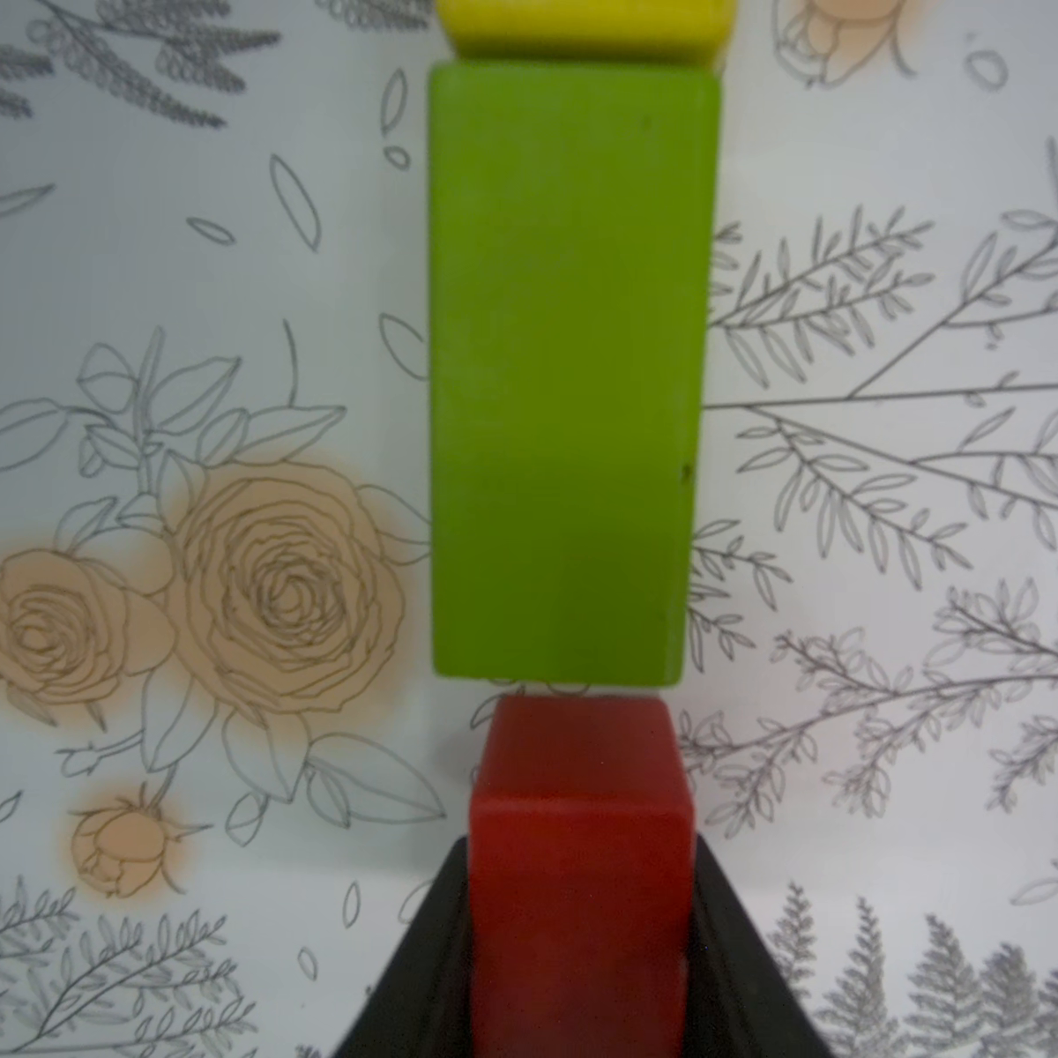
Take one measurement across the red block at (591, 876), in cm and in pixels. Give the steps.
Real span ≈ 2.9 cm
Edge pixels: (469, 876), (693, 876)
Span in the image = 693 − 469 = 224 px
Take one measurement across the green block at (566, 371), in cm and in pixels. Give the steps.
Real span ≈ 2.9 cm
Edge pixels: (430, 365), (700, 378)
Span in the image = √((700 − 430)² + (378 − 365)²) = 270 px
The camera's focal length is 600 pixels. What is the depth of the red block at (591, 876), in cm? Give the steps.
Distance = focal length × real span / span in the image = 600 × 2.9 / 224 = 7.8 cm
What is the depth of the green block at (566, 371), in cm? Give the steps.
Distance = focal length × real span / span in the image = 600 × 2.9 / 270 = 6.4 cm
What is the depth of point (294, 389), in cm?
9.3
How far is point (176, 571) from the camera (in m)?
0.099
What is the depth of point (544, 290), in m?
0.062
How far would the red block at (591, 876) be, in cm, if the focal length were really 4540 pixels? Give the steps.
Distance = focal length × real span / span in the image = 4540 × 2.9 / 224 = 58.8 cm
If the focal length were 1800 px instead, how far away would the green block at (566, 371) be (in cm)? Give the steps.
Distance = focal length × real span / span in the image = 1800 × 2.9 / 270 = 19.3 cm
